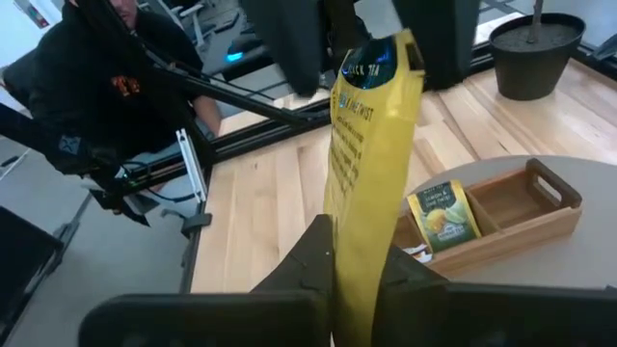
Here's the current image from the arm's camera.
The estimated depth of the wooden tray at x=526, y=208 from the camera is 0.38 m.
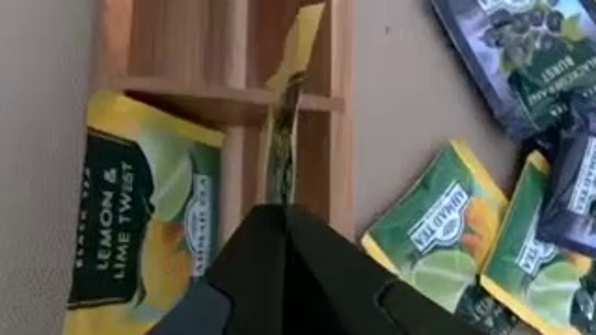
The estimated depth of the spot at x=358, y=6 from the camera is 0.25 m.
